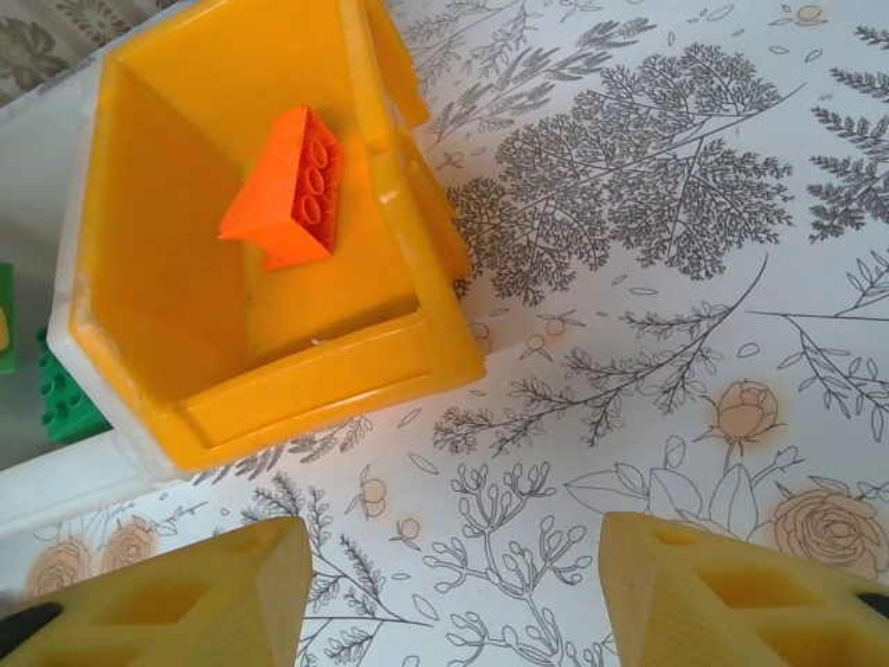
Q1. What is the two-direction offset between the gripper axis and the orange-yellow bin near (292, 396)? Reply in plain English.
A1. The in-plane displacement from the gripper axis to the orange-yellow bin near (292, 396) amounts to 5.3 cm left and 2.4 cm down.

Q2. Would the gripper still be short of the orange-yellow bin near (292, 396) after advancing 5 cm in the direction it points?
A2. Yep.

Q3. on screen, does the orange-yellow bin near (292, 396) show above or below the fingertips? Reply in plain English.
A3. The orange-yellow bin near (292, 396) appears above the fingertips in the image.

